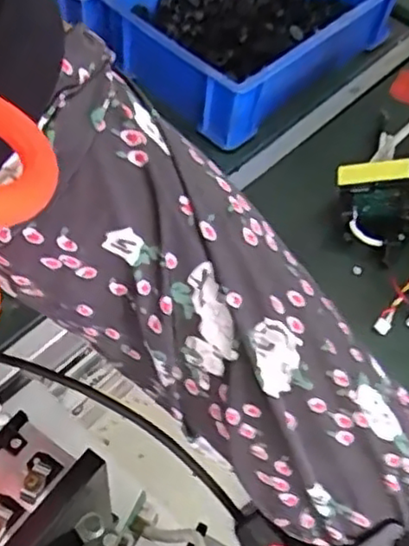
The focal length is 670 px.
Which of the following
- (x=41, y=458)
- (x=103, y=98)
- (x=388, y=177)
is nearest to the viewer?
(x=103, y=98)

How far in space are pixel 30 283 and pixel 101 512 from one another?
0.944ft

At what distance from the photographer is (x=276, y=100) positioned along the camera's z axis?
780 mm

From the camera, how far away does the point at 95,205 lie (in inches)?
8.29

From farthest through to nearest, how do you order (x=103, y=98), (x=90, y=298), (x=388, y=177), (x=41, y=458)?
(x=388, y=177), (x=41, y=458), (x=90, y=298), (x=103, y=98)

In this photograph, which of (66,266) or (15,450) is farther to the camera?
(15,450)

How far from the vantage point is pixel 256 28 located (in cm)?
77.8

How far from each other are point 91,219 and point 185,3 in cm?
65.7

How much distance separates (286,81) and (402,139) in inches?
6.42

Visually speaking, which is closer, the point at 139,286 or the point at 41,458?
the point at 139,286

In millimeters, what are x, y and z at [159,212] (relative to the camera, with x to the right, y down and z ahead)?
(-16, -20, 224)

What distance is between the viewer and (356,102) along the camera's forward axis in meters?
0.782

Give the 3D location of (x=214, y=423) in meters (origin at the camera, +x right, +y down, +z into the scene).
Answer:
(0.003, 0.060, 0.263)

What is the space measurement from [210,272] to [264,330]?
0.030 meters

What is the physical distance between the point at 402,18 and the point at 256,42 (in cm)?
27.5

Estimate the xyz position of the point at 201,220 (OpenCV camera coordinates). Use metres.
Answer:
(-0.002, -0.018, 0.230)

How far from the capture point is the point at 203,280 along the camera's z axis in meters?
0.235

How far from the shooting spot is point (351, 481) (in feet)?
0.857

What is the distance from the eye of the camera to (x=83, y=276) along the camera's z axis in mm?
226

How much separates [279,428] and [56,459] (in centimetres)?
17.9

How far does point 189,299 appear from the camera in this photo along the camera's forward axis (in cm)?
24.0

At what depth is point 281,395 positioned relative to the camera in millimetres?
248

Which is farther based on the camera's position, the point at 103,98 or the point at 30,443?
the point at 30,443
